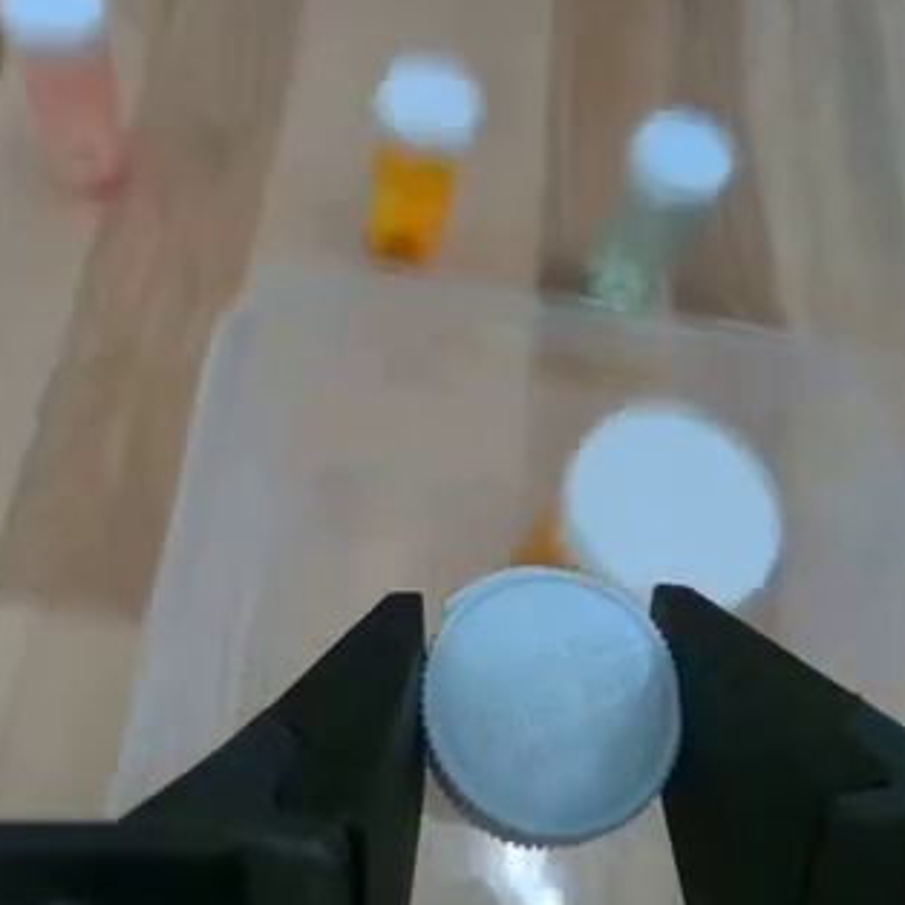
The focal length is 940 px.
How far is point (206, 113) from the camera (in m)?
0.301
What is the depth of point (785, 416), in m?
0.285
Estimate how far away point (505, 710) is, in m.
0.089
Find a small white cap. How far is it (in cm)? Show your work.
Position in the image: (430, 99)
Edge pixels: (376, 100), (479, 100)
Span in the image = 479 - 376 = 103 px
Physical span ~ 2.7 cm
Depth = focal length * physical span / span in the image = 940 * 2.7 / 103 = 24.6 cm
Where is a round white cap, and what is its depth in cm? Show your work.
Position in the image: (551, 710)
Edge pixels: (550, 572), (550, 843)
Span in the image = 843 - 572 = 271 px
Physical span ~ 2.6 cm
Depth = focal length * physical span / span in the image = 940 * 2.6 / 271 = 9.0 cm
